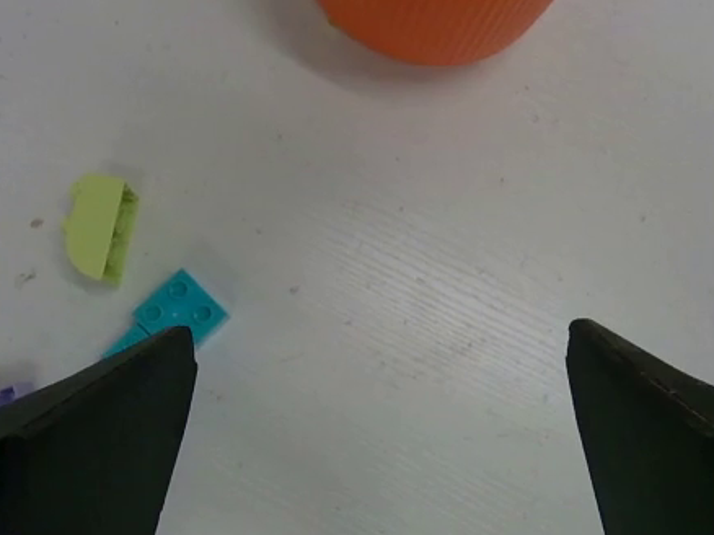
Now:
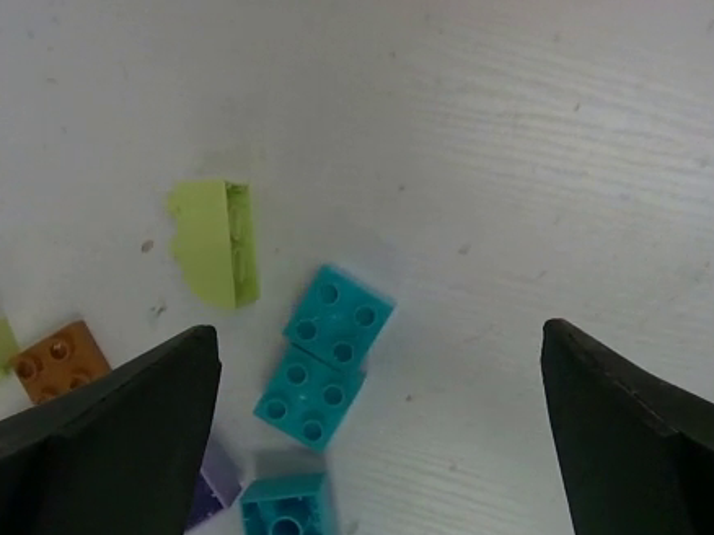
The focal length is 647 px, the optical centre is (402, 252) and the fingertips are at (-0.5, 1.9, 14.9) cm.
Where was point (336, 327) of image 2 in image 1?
[178, 316]
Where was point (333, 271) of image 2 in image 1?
[187, 274]
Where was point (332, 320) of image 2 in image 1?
[176, 310]
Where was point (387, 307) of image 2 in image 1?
[222, 312]
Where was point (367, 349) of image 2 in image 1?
[198, 340]
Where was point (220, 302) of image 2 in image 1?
[90, 276]
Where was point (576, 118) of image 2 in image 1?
[398, 216]
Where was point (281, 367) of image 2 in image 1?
[121, 339]
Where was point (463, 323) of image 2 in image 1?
[279, 345]
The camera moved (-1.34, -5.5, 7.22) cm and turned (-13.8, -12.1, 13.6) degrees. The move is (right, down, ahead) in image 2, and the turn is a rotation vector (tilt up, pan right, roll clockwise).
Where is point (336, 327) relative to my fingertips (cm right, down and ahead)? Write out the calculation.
Same point in image 1: (178, 316)
Lens distortion: small
Corrected for the turn = (178, 316) rotated by (13.8, 12.1, -13.6) degrees = (324, 194)
Shift in y = 194 − 327 = -133 px
Pixels from centre = 194 − 252 = -58 px
Depth = (focal length × move down − pixels from centre × move ahead) / shift = (647 × (-5.5) − (-58) × 7.22) / (-133) = (-3558.5 − (-418.76)) / (-133) = -3139.74 / (-133) = 23.6 cm
Right of the camera = (x − centre x) × depth / focal length = (336 − 402) × 23.6 / 647 = -2.4 cm
Down from the camera = (y − centre y) × depth / focal length = (327 − 252) × 23.6 / 647 = 2.7 cm
Offset = (right, down, depth) − fingertips = (-2.4, 2.7, 23.6) − (-0.5, 1.9, 14.9) = (-1.9, 0.8, 8.7) cm
Would closing now pinch that exact spot? no
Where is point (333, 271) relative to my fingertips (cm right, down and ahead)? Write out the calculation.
Same point in image 1: (187, 274)
Lens distortion: small
Corrected for the turn = (187, 274) rotated by (13.8, 12.1, -13.6) degrees = (321, 153)
Shift in y = 153 − 271 = -118 px
Pixels from centre = 153 − 252 = -99 px
Depth = (focal length × move down − pixels from centre × move ahead) / shift = (647 × (-5.5) − (-99) × 7.22) / (-118) = (-3558.5 − (-714.78)) / (-118) = -2843.72 / (-118) = 24.1 cm
Right of the camera = (x − centre x) × depth / focal length = (333 − 402) × 24.1 / 647 = -2.6 cm
Down from the camera = (y − centre y) × depth / focal length = (271 − 252) × 24.1 / 647 = 0.7 cm
Offset = (right, down, depth) − fingertips = (-2.6, 0.7, 24.1) − (-0.5, 1.9, 14.9) = (-2.1, -1.2, 9.2) cm
Would closing now pinch that exact spot? no
